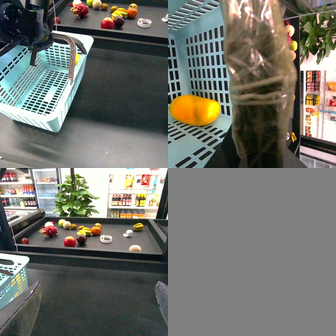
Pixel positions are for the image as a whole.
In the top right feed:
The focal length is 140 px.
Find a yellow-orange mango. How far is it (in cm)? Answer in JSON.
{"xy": [194, 110], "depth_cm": 29.5}
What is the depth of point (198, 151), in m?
0.224
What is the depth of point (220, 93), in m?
0.310
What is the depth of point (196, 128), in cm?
28.8
